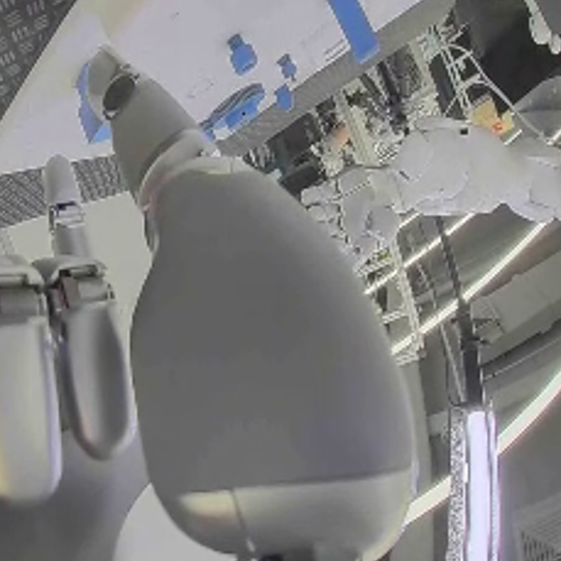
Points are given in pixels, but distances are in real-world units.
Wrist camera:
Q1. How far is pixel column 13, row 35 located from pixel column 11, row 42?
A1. Roughly 3 mm.

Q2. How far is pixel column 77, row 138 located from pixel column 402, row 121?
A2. Roughly 892 mm.

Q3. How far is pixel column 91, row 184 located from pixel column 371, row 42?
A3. Roughly 272 mm.

